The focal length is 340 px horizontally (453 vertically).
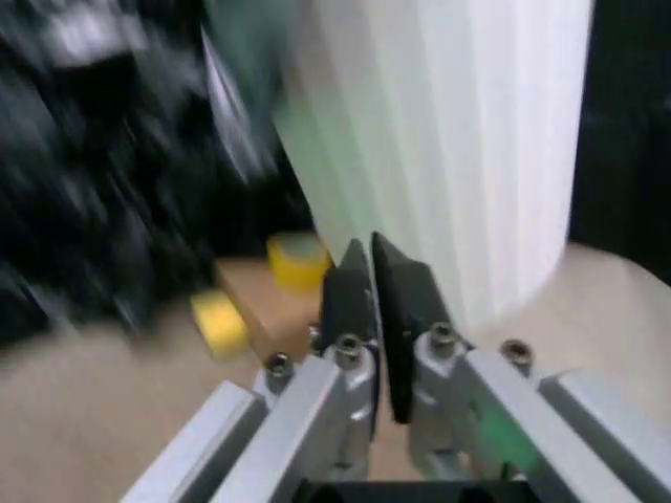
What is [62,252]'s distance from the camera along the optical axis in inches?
25.10

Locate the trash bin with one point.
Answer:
(460, 137)

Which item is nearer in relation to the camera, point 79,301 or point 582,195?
point 582,195

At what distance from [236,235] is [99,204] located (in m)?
0.266

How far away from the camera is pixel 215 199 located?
74.5 centimetres

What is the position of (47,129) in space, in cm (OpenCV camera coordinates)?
(-51.1, -16.8, 60.2)

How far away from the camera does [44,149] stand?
1.983ft

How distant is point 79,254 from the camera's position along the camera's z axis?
0.644m

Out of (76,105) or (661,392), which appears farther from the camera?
(76,105)

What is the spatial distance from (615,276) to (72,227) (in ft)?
2.845

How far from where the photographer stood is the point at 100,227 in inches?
25.98

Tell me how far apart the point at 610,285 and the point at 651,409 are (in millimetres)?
105

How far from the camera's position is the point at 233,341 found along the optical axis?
591 millimetres

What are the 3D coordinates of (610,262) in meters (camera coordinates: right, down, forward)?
(0.324, 0.007, 0.392)

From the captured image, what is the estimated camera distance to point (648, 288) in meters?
0.361

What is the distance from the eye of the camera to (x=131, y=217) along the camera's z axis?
67.9 cm

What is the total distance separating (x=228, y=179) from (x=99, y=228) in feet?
0.848

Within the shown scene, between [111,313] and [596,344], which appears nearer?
[596,344]
